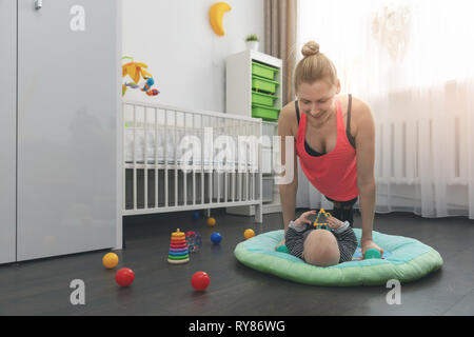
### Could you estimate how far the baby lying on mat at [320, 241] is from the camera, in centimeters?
That's 231.1 cm.

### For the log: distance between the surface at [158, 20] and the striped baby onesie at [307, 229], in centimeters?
250.3 cm

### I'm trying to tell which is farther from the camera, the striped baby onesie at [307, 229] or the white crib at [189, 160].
The more distant is the white crib.

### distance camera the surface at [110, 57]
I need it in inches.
Its depth is about 113.1 in.

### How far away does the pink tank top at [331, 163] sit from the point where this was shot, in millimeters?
Somewhere near 2672 mm.

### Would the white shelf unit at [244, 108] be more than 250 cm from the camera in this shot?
yes

